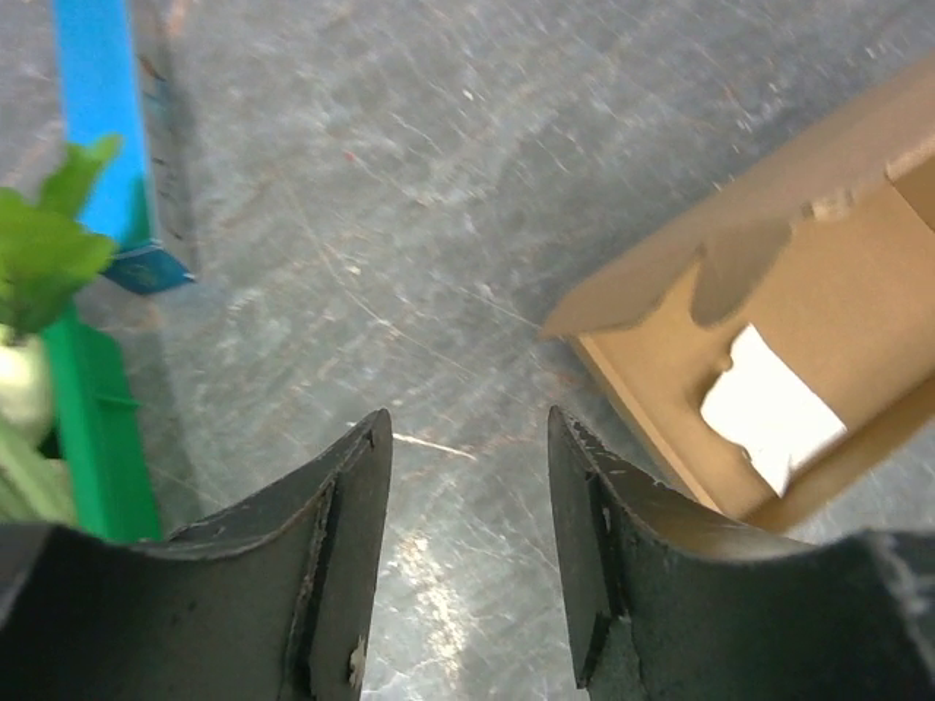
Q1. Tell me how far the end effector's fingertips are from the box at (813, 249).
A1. ~252 millimeters.

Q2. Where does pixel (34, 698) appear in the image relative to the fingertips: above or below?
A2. Below.

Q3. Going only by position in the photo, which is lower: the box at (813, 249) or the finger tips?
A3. The finger tips.

